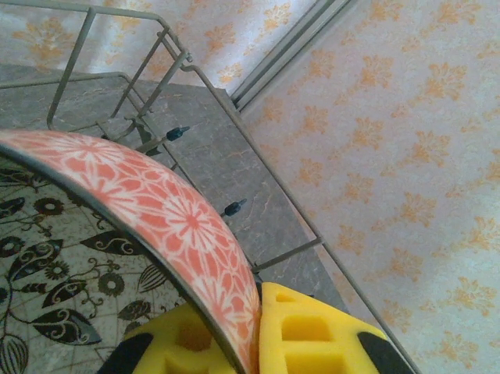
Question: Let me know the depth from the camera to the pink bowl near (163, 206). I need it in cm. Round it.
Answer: It's roughly 6 cm from the lens.

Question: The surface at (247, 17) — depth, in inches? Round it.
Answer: Looks like 17 in.

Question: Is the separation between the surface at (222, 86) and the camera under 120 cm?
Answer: yes

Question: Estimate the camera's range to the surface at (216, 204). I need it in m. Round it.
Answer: Close to 0.42 m.

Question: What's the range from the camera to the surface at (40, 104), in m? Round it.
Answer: About 0.32 m from the camera.

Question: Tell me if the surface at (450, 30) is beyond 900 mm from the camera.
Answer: no

